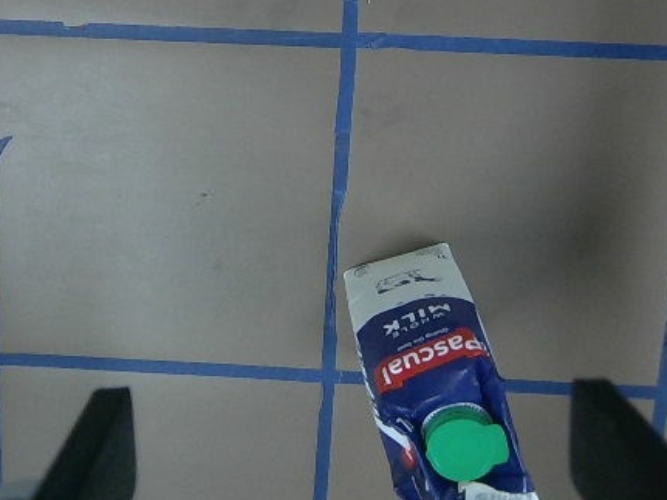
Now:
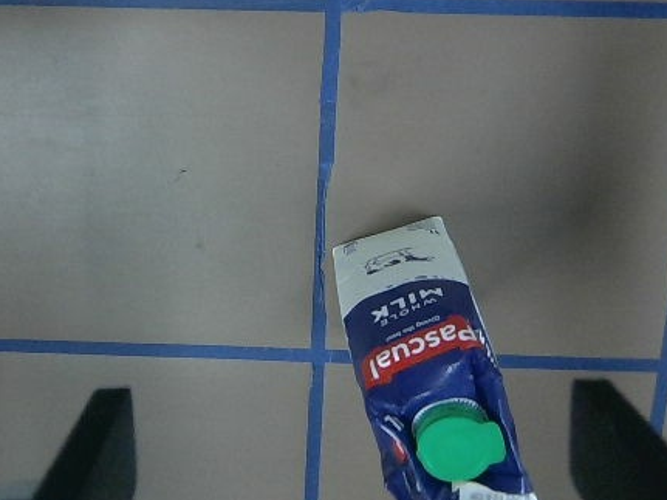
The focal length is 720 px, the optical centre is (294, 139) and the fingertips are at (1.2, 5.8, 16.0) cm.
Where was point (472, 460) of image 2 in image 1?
[478, 460]
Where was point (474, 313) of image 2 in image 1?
[479, 329]
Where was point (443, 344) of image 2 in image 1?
[451, 352]
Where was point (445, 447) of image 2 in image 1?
[453, 448]
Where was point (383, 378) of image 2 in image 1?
[394, 383]
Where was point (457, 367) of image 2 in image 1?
[464, 374]
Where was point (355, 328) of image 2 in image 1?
[367, 341]
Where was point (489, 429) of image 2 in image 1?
[494, 431]
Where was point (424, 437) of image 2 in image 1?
[433, 437]
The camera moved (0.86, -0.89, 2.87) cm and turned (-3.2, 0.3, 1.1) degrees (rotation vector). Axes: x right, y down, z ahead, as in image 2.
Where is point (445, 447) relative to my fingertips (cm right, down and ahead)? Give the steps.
Same point in image 1: (453, 448)
Lens distortion: small
With the camera's turn undone = (453, 448) rotated by (3.2, -0.3, -1.1) degrees = (451, 398)
Parallax in y = 398 - 447 = -49 px
Pixels from centre = 398 - 139 = 259 px
Depth = (focal length * move down - pixels from centre * move ahead) / parallax = (720 * (-0.89) - 259 * 2.87) / (-49) = (-640.8 - 743.33) / (-49) = -1384.13 / (-49) = 28.2 cm
Right of the camera = (x - centre x) * depth / focal length = (445 - 294) * 28.2 / 720 = 5.9 cm
Down from the camera = (y - centre y) * depth / focal length = (447 - 139) * 28.2 / 720 = 12.1 cm
From the fingertips = (right, down, depth) - fingertips = (5.9, 12.1, 28.2) - (1.2, 5.8, 16.0) = (4.7, 6.3, 12.2) cm
Would closing now pinch that exact spot? no
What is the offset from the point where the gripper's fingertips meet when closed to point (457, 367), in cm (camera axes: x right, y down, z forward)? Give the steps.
Same point in image 1: (464, 374)
Lens distortion: small
With the camera's turn undone = (464, 374) rotated by (3.2, -0.3, -1.1) degrees = (461, 327)
Parallax in y = 327 - 367 = -40 px
Pixels from centre = 327 - 139 = 188 px
Depth = (focal length * move down - pixels from centre * move ahead) / parallax = (720 * (-0.89) - 188 * 2.87) / (-40) = (-640.8 - 539.56) / (-40) = -1180.36 / (-40) = 29.5 cm
Right of the camera = (x - centre x) * depth / focal length = (457 - 294) * 29.5 / 720 = 6.7 cm
Down from the camera = (y - centre y) * depth / focal length = (367 - 139) * 29.5 / 720 = 9.3 cm
From the fingertips = (right, down, depth) - fingertips = (6.7, 9.3, 29.5) - (1.2, 5.8, 16.0) = (5.5, 3.5, 13.5) cm
Would closing now pinch that exact spot? no
